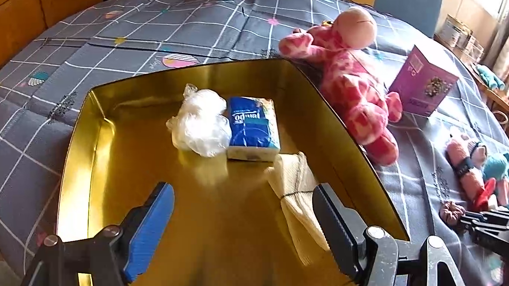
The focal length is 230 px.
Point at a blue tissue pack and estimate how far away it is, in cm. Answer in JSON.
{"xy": [251, 116], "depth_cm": 24.6}
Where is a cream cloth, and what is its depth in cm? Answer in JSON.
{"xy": [290, 176], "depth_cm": 20.1}
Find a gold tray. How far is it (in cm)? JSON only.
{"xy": [226, 275], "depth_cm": 16.3}
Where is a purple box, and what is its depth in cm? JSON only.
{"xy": [424, 81], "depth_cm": 29.6}
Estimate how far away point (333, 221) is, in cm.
8.6
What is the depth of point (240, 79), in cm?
30.7
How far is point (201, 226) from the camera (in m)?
0.19
